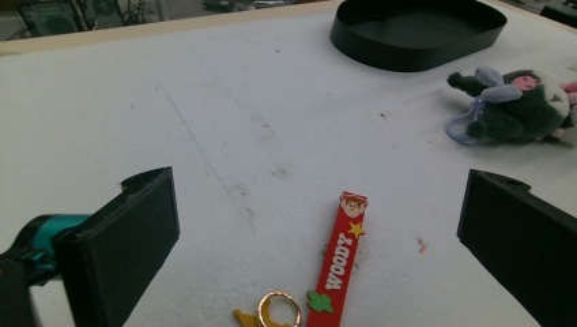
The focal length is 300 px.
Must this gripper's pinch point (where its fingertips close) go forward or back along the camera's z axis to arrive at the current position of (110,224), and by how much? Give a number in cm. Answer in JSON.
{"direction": "back", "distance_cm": 5.3}

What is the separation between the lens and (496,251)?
8.0cm

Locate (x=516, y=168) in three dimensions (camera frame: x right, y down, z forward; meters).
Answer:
(0.198, 0.004, 0.254)

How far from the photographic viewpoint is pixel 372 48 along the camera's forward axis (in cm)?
34.0

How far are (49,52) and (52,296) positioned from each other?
0.928ft

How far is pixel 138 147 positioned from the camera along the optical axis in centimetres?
23.0

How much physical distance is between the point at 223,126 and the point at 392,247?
16.5 centimetres

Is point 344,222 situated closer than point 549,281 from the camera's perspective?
No

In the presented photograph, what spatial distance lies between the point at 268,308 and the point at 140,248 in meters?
0.107

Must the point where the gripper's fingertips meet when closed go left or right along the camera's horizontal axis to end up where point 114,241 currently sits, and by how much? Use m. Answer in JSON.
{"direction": "left", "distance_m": 0.046}

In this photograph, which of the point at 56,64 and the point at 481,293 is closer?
the point at 481,293

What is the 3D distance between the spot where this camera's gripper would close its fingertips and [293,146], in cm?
13.6

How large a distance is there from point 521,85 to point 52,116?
0.403m

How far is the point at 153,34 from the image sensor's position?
14.33 inches

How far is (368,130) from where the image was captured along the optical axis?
0.891 feet

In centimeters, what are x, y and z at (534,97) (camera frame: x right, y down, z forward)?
(20.7, -5.6, 24.7)

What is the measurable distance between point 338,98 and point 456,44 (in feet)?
0.612

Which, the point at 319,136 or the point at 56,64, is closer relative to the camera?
the point at 319,136

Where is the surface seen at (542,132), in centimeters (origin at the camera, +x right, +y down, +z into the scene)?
(22.2, -2.7, 25.7)

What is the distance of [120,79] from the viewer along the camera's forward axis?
0.291m

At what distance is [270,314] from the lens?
15.7cm

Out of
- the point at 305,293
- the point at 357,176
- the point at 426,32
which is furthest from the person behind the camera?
the point at 426,32

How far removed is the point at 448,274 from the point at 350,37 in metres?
0.278

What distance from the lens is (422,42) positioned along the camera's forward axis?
421 mm

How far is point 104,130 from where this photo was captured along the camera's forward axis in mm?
240

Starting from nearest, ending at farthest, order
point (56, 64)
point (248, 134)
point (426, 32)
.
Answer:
point (248, 134)
point (56, 64)
point (426, 32)

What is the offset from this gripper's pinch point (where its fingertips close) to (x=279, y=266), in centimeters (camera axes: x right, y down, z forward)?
(-1.5, 5.3, 6.2)
